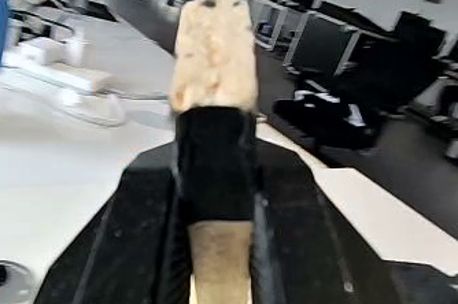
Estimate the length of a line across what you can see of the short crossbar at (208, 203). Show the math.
Real span: about 1.2 cm
Endpoints: (181, 203), (252, 203)
Span in pixels = 252 - 181 = 71 px
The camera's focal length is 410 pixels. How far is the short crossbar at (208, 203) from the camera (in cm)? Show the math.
Depth = focal length * real span / span in pixels = 410 * 1.2 / 71 = 6.9 cm
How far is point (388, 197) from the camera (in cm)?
71.1
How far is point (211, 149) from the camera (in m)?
0.066
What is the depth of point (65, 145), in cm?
54.8
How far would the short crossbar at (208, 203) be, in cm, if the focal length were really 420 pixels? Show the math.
Depth = focal length * real span / span in pixels = 420 * 1.2 / 71 = 7.1 cm
